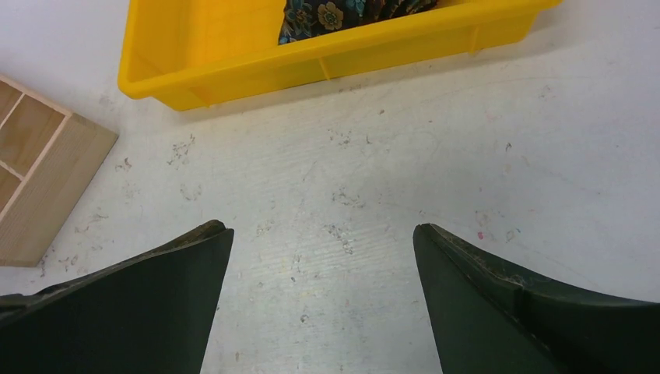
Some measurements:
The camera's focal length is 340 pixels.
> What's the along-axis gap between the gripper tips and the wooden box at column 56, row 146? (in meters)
About 0.152 meters.
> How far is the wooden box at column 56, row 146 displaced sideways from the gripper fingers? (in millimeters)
255 millimeters left.
